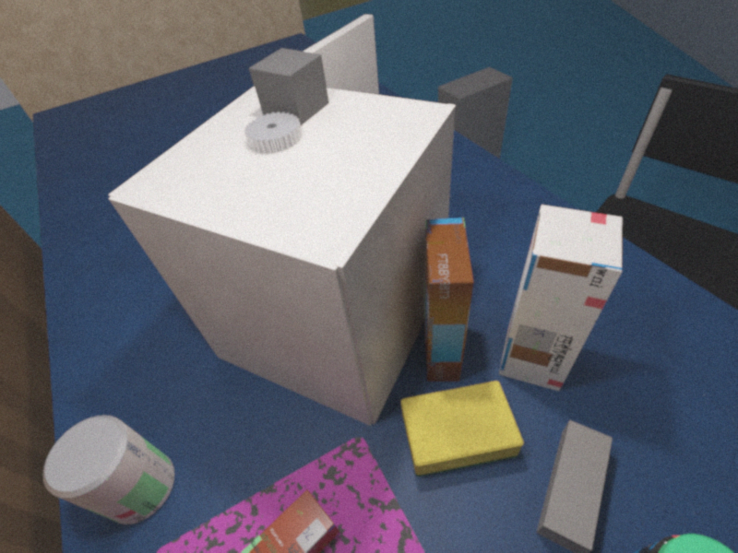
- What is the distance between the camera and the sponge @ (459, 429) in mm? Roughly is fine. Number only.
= 441
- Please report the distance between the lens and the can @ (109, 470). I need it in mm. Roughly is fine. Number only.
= 376
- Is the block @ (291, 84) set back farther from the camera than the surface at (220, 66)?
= no
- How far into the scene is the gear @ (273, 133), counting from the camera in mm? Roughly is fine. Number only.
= 395
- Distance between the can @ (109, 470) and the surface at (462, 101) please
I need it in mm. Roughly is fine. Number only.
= 1555
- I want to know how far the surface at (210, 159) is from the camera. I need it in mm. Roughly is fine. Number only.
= 400
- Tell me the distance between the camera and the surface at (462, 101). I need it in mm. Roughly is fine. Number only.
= 1565
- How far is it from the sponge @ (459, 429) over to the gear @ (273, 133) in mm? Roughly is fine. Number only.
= 349
